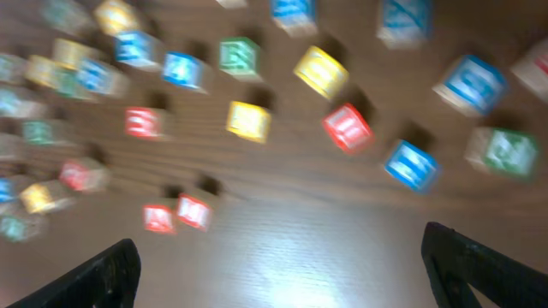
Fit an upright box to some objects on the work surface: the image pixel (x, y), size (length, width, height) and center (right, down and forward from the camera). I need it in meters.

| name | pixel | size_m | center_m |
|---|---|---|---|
| red block | [345, 126] | [0.043, 0.032, 0.031] | [0.070, -0.022, 0.261] |
| yellow block | [318, 68] | [0.041, 0.030, 0.032] | [0.046, -0.075, 0.262] |
| green block | [239, 56] | [0.032, 0.032, 0.031] | [-0.033, -0.095, 0.279] |
| yellow block | [252, 122] | [0.047, 0.036, 0.031] | [-0.031, -0.034, 0.285] |
| blue block | [180, 69] | [0.033, 0.031, 0.031] | [-0.093, -0.087, 0.295] |
| blue block | [134, 48] | [0.033, 0.032, 0.031] | [-0.150, -0.115, 0.306] |
| red block | [157, 218] | [0.058, 0.040, 0.030] | [-0.137, 0.076, 0.322] |
| blue block | [92, 75] | [0.032, 0.030, 0.032] | [-0.203, -0.091, 0.321] |

